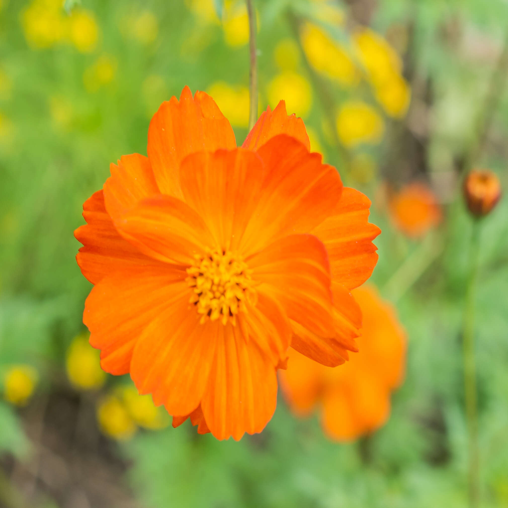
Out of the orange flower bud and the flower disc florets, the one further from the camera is the orange flower bud.
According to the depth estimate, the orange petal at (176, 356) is 14.2 centimeters from the camera.
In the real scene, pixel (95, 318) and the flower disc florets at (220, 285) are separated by 2.3 centimeters, point to point.
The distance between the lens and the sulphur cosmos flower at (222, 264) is 14.6 centimeters.
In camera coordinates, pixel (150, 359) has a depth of 13.9 centimeters.
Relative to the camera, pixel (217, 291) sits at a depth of 14.4 centimeters.
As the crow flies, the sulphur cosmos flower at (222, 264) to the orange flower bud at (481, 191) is 7.6 centimeters.
